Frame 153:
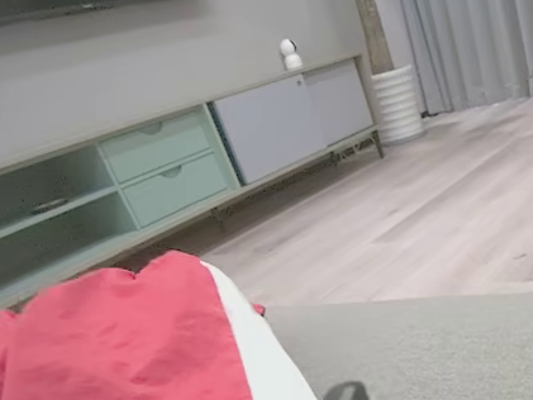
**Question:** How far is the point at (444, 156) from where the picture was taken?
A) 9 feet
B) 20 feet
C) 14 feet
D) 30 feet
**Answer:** A

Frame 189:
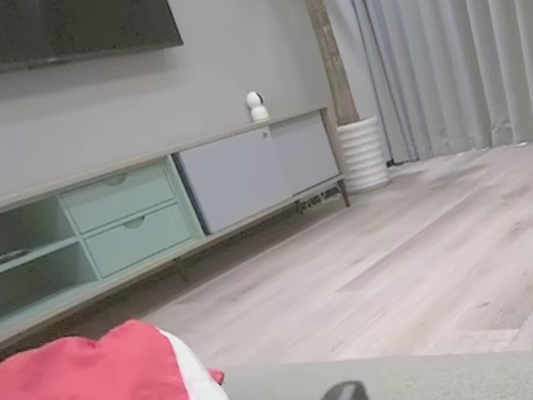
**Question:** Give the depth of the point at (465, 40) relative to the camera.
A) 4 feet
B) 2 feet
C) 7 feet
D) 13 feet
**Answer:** D

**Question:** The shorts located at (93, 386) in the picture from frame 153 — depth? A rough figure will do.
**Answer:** 1 foot

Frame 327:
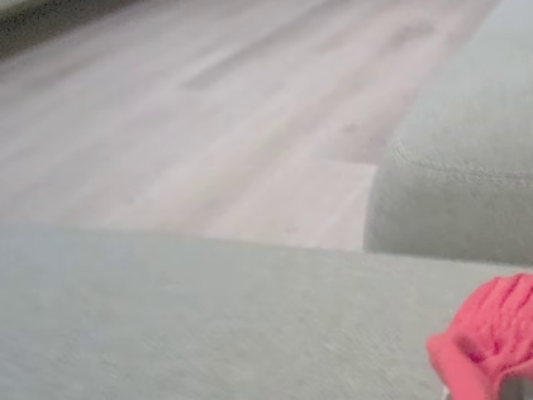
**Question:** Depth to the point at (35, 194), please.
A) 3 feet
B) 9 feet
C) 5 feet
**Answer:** C

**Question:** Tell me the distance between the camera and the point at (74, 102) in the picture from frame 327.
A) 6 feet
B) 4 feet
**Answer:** A

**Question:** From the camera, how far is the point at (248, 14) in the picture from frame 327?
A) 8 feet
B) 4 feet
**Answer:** A

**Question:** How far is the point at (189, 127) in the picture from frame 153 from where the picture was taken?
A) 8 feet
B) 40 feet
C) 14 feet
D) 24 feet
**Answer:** A

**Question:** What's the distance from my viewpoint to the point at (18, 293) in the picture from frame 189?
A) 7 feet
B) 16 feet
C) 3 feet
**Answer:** A

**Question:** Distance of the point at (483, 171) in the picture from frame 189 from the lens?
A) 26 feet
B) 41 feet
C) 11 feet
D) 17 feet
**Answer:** C

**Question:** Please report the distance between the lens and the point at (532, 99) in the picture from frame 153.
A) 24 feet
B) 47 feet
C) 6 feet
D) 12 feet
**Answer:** D

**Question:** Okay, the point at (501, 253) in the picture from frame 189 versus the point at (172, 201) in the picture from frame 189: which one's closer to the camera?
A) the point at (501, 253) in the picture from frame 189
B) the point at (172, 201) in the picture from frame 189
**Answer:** A

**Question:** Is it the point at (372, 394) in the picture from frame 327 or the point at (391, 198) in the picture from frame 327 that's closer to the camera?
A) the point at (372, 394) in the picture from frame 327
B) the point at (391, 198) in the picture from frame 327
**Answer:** A

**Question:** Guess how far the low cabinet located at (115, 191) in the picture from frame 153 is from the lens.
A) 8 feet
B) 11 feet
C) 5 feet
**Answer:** A

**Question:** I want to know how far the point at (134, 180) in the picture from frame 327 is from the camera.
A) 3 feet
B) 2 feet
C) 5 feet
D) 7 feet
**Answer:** C

